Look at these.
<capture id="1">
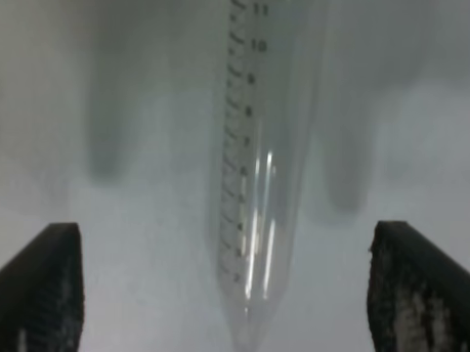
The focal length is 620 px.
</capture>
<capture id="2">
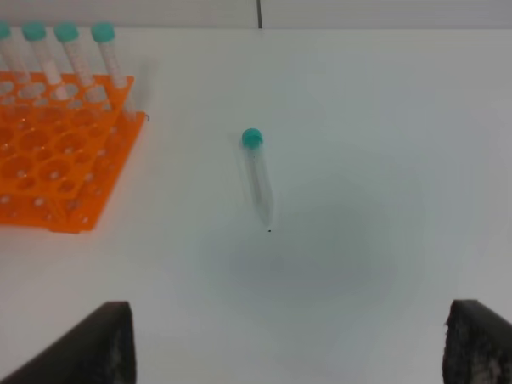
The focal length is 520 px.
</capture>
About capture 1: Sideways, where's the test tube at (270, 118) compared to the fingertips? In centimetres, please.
Probably 1.2 centimetres to the right.
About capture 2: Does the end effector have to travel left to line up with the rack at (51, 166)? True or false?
True.
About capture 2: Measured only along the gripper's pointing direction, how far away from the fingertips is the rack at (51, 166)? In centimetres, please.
Roughly 34.6 centimetres ahead of the tips.
